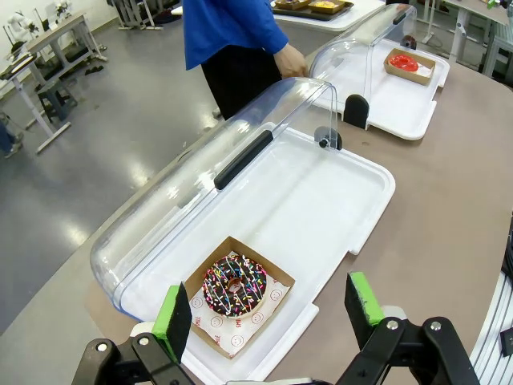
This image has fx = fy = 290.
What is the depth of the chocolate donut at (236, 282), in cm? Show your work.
Physical span ≈ 8.9 cm
Edge pixels: (219, 313), (249, 258)
Apparent span = √((249 − 219)² + (313 − 258)²) = 63 px
Depth = focal length × physical span / apparent span = 290 × 8.9 / 63 = 41.0 cm
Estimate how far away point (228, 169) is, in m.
0.31
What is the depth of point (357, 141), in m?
0.58
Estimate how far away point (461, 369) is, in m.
0.06
